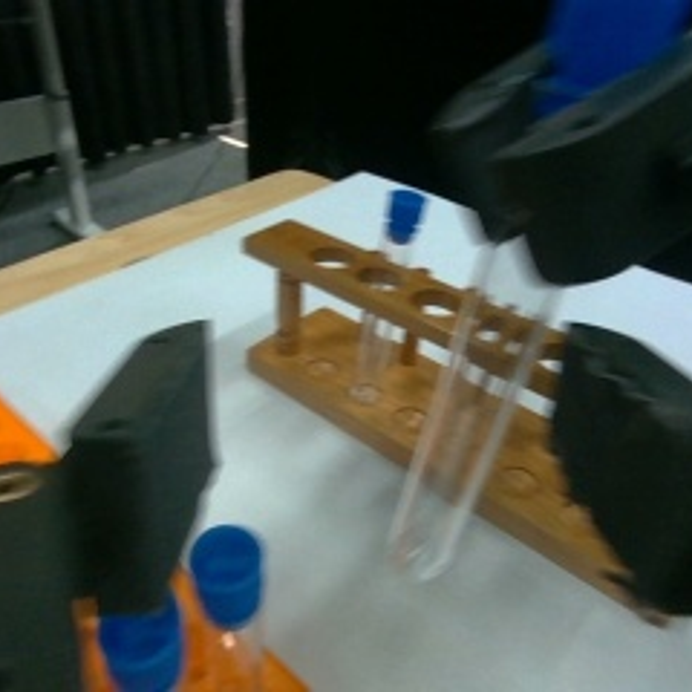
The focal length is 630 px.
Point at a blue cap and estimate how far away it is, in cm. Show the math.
Location: (226, 555)
Endpoints: (226, 526), (226, 627)
Apparent size = 627 - 526 = 101 px
Real size ≈ 2.0 cm
Depth = focal length × real size / apparent size = 630 × 2.0 / 101 = 12.5 cm
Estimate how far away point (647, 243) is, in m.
0.089
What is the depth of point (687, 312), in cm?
43.3
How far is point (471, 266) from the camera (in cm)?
47.6
